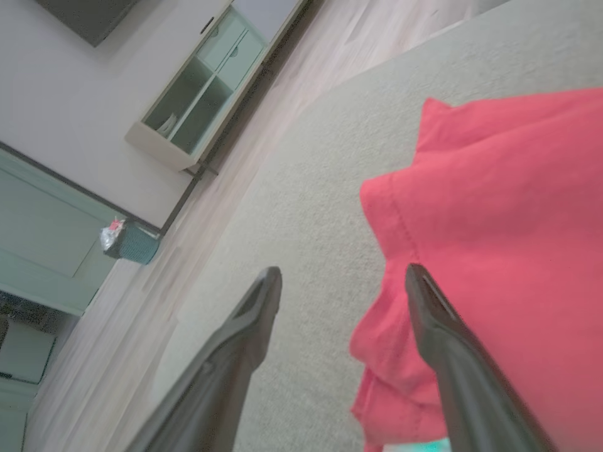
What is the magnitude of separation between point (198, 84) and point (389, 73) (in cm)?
200.1

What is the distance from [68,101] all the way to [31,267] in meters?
1.195

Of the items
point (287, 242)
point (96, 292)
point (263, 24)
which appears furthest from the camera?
point (96, 292)

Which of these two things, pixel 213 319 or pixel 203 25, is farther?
pixel 203 25

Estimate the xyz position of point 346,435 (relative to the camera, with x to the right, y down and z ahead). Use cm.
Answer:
(2.1, 10.1, 13.9)

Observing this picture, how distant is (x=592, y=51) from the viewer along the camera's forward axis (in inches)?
5.62

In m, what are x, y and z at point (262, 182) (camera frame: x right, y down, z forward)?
(-0.048, -0.054, 0.409)

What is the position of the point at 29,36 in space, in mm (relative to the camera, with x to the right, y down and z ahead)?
(-1409, -984, 1772)

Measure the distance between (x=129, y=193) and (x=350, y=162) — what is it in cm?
208.4

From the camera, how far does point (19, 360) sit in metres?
2.426

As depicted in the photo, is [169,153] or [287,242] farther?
[169,153]

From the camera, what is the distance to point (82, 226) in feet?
7.849

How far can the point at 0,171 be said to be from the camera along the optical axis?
212.0 cm

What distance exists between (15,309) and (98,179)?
4.954 feet

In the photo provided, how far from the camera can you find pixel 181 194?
2.205 m

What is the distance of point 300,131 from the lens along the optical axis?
414mm

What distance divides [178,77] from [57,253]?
149.3 centimetres

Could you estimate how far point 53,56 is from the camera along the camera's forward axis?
5.999ft

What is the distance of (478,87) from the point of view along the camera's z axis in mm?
193

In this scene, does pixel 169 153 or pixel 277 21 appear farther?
pixel 277 21

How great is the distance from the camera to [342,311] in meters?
0.178

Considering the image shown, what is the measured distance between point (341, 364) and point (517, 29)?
24.9 cm

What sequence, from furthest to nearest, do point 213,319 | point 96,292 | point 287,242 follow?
point 96,292
point 213,319
point 287,242
